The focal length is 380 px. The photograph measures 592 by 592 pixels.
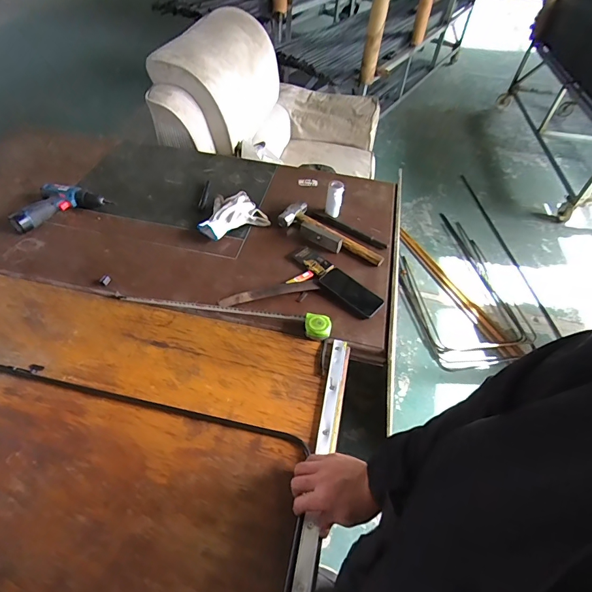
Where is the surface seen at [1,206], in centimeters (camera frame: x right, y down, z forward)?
(-83.6, -25.3, 108.2)

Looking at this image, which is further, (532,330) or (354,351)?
(532,330)

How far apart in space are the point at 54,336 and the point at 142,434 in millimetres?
316

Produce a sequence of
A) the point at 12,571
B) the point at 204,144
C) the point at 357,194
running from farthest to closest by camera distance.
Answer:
1. the point at 204,144
2. the point at 357,194
3. the point at 12,571

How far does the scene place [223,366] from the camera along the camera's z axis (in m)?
0.791

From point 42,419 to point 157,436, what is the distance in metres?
0.219

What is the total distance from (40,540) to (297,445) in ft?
1.390

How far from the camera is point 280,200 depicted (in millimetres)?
1252

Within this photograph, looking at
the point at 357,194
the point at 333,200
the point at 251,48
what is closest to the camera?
the point at 333,200

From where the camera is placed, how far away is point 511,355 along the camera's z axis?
1.724 m

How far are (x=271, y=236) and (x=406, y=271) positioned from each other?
1174 millimetres

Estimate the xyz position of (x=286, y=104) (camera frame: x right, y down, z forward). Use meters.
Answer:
(-0.053, -1.075, 2.143)

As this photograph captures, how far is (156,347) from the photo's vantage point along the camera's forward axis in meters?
0.814

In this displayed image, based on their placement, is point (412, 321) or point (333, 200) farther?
point (412, 321)

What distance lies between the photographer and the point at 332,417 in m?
0.729

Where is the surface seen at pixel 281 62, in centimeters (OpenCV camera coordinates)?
(-8.9, -148.1, 241.5)

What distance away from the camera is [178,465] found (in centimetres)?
66.4

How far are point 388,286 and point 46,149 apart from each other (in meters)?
1.224

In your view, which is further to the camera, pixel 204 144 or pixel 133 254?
pixel 204 144

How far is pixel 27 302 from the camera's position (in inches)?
34.40

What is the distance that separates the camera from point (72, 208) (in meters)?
1.073

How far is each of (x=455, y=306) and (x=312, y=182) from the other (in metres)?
1.106

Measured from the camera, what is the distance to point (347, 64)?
239.0 centimetres
